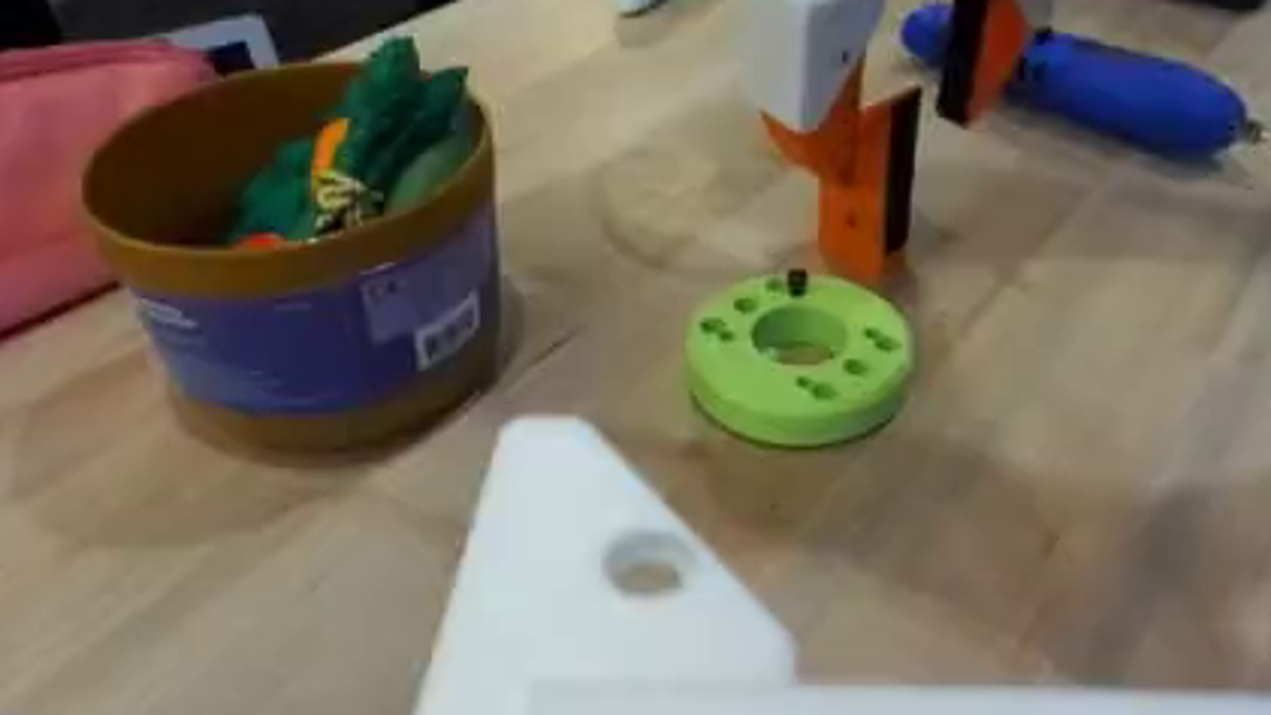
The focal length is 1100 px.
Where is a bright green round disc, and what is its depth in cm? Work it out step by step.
Pixel: (798, 351)
Edge pixels: (689, 359), (913, 359)
Apparent size = 913 - 689 = 224 px
Actual size ≈ 8.5 cm
Depth = focal length · actual size / apparent size = 1100 · 8.5 / 224 = 41.7 cm
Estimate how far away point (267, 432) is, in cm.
38.4
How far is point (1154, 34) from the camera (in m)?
0.724
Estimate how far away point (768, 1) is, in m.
0.383
